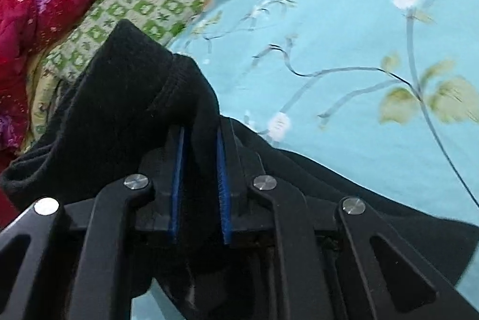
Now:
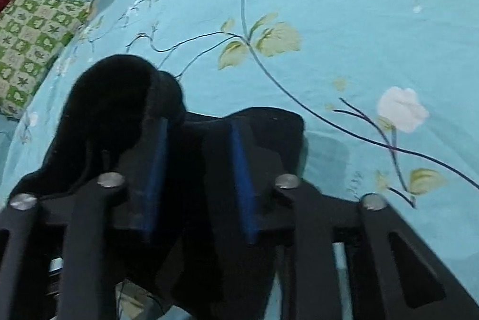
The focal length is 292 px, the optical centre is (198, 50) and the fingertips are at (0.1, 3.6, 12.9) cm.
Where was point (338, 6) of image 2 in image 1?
out of view
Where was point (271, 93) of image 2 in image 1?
[442, 174]
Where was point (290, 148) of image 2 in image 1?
[460, 260]
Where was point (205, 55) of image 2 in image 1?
[361, 98]
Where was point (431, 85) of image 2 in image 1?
out of view
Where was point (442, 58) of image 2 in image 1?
out of view
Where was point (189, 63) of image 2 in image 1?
[340, 103]
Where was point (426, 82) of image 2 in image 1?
out of view
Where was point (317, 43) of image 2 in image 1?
out of view
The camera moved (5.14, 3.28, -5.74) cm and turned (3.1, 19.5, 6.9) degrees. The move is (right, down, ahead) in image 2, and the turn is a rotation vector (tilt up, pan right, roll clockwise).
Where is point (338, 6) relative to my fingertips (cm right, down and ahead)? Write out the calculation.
Same point in image 1: out of view, so can't triangulate
Depth by eye ≈ 21.8 cm
Right of the camera ≈ 11.4 cm
Down from the camera ≈ -3.6 cm
From the fingertips = (right, down, depth) - fingertips = (11.4, -3.6, 21.8) - (0.1, 3.6, 12.9) = (11.3, -7.2, 8.9) cm
Between the fingers? no
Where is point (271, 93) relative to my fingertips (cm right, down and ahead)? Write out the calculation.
Same point in image 1: (442, 174)
Lens distortion: too large to triangulate
Depth by eye ≈ 21.1 cm
Right of the camera ≈ 5.4 cm
Down from the camera ≈ 3.2 cm
From the fingertips = (right, down, depth) - fingertips = (5.4, 3.2, 21.1) - (0.1, 3.6, 12.9) = (5.3, -0.4, 8.2) cm
Between the fingers? no
